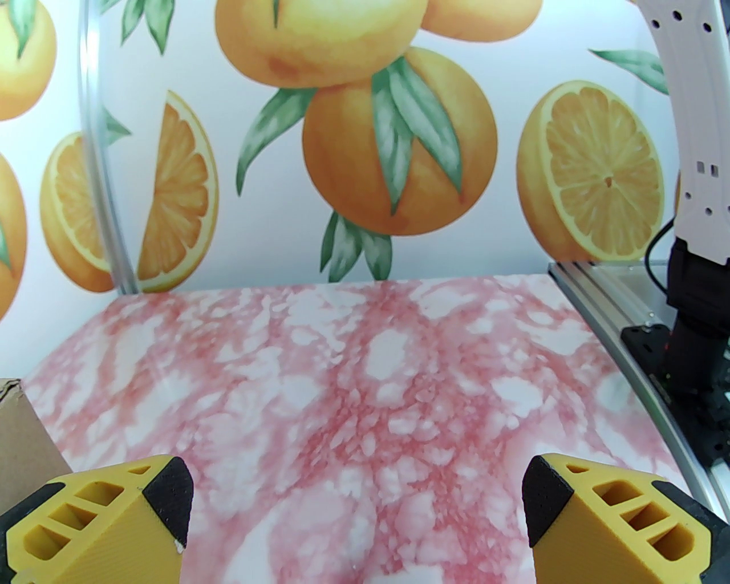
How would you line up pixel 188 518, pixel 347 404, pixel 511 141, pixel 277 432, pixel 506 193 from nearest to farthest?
pixel 188 518 → pixel 277 432 → pixel 347 404 → pixel 511 141 → pixel 506 193

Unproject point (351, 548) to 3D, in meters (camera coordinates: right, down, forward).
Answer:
(-0.002, 0.143, 0.180)

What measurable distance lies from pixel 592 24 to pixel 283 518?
2.245 ft

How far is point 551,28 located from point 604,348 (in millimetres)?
436

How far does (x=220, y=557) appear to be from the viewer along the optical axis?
173 mm

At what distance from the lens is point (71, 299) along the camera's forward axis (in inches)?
19.48

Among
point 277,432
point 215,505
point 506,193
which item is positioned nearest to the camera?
point 215,505

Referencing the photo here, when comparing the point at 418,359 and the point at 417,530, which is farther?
the point at 418,359

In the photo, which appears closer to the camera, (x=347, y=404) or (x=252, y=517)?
(x=252, y=517)

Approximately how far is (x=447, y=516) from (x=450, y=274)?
0.409m

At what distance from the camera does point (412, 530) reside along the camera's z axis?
7.38 inches

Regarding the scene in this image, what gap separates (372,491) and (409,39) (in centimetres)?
51.2

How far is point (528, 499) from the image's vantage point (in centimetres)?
8.7

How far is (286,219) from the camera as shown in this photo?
55.6cm

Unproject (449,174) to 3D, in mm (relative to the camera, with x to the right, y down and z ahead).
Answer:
(129, -164, 499)

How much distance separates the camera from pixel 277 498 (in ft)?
0.714

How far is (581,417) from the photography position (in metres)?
0.243

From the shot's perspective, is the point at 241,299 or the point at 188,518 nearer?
the point at 188,518

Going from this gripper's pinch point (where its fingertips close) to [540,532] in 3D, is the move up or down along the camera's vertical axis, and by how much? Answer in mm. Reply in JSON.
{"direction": "down", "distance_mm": 17}

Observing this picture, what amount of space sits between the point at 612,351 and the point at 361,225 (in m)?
0.372

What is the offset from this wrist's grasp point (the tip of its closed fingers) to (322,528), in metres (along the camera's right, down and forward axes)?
(-0.014, 0.092, 0.103)

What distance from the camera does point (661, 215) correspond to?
18.27 inches

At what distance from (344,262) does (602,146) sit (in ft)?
1.437

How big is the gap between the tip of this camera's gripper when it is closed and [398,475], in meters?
0.157

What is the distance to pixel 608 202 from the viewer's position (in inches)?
18.74

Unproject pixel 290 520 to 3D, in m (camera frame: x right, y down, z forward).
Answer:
(-0.039, 0.137, 0.200)

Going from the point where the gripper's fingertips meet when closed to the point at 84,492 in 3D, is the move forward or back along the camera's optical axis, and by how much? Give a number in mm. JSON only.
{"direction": "back", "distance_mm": 30}
